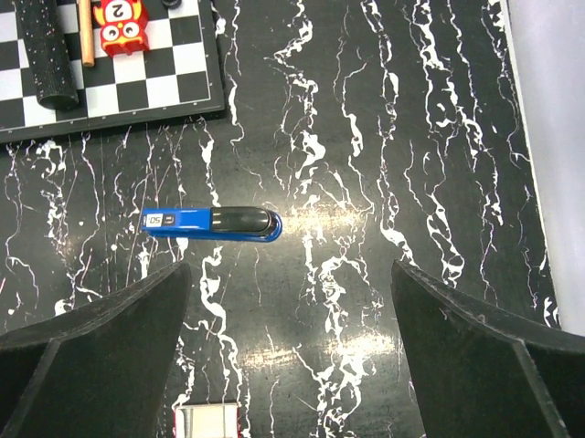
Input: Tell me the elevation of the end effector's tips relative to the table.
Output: 10.5 inches
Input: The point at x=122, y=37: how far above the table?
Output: 1.6 inches
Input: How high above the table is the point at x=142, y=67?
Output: 0.8 inches
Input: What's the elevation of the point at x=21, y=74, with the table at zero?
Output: 0.8 inches
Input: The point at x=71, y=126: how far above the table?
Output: 0.8 inches
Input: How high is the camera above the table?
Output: 16.4 inches
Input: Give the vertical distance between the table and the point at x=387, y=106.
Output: 0.0 inches
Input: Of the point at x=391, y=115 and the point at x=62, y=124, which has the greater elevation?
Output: The point at x=62, y=124
